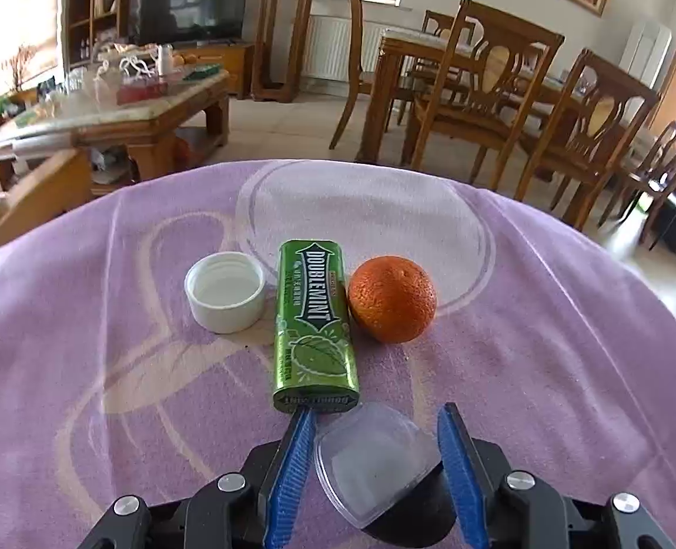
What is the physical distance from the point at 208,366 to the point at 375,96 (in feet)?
6.281

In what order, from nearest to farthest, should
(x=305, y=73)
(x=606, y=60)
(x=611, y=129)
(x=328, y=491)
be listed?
(x=328, y=491)
(x=606, y=60)
(x=611, y=129)
(x=305, y=73)

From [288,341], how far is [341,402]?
2.9 centimetres

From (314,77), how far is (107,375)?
3568 millimetres

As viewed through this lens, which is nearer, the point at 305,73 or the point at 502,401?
the point at 502,401

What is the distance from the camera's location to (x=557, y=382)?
0.148 metres

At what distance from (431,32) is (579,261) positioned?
11.125 ft

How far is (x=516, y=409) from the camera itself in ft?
0.445

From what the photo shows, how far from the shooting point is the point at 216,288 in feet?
0.522

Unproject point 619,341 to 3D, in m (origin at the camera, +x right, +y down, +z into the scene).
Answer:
(0.171, 0.035, 0.171)

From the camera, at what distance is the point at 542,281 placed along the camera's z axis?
19.8 cm

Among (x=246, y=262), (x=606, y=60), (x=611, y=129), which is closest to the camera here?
(x=246, y=262)

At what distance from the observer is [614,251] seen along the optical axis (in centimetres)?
202.0

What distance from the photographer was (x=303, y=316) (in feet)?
0.450

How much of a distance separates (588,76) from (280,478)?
1.974 meters

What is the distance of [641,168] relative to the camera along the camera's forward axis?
2.193 meters

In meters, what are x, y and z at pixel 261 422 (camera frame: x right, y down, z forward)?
(-0.029, 0.053, 0.123)

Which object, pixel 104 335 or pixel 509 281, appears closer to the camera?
pixel 104 335

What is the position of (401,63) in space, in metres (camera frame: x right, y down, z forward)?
(0.292, -1.104, 1.637)

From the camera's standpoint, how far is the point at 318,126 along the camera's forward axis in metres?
2.534

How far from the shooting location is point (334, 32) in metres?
2.801

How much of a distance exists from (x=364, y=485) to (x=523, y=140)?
2.011 metres

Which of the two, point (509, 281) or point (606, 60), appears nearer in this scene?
point (509, 281)
